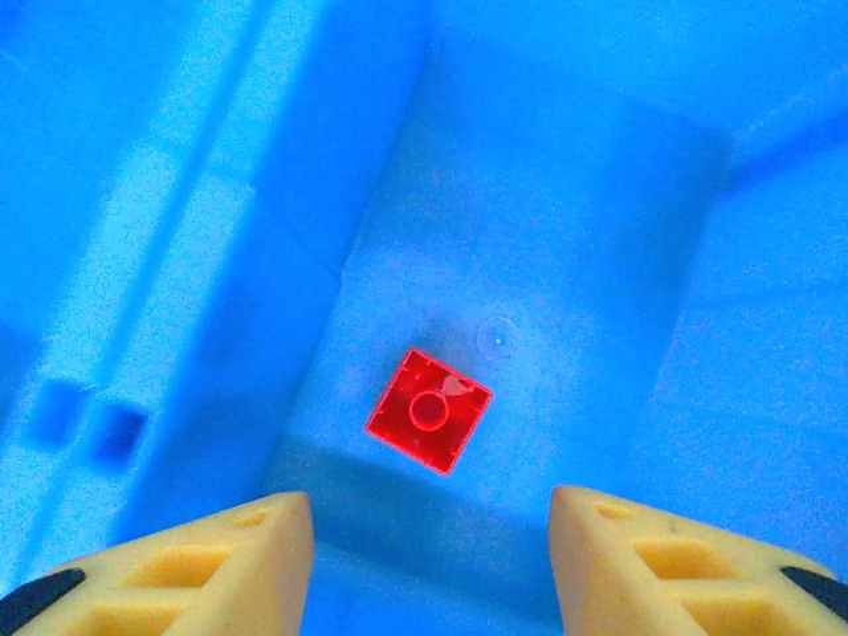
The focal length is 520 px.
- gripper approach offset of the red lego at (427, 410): 8 centimeters
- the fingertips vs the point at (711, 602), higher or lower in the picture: higher
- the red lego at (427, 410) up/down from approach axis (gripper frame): down 3 centimeters
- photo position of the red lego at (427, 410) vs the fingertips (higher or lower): higher
